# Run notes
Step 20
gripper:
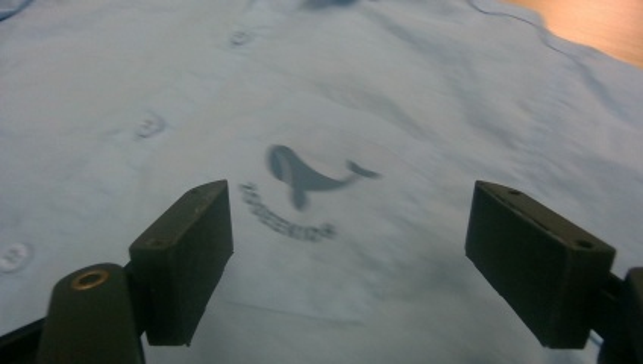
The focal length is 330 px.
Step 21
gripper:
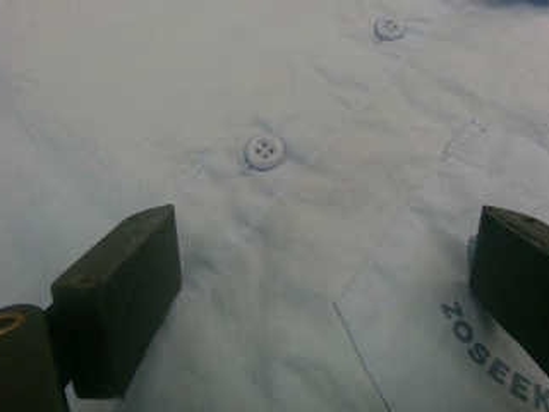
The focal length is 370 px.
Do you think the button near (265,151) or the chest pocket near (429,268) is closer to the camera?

the chest pocket

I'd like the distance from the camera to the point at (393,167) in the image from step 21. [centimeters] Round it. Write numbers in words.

twelve centimetres

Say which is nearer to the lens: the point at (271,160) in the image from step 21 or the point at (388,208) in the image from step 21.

the point at (388,208) in the image from step 21

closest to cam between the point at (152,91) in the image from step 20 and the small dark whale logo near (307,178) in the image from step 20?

the small dark whale logo near (307,178) in the image from step 20

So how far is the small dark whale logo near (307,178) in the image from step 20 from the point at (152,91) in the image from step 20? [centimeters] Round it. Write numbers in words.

eleven centimetres

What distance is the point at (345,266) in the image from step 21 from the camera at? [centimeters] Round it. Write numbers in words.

ten centimetres

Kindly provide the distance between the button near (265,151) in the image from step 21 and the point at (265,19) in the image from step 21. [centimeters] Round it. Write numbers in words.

seven centimetres

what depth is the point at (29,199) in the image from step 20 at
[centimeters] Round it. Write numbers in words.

fifteen centimetres

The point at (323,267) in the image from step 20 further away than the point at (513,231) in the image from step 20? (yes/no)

yes

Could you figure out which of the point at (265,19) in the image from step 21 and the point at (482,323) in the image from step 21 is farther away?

the point at (265,19) in the image from step 21

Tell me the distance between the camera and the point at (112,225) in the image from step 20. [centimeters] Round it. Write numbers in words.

fourteen centimetres

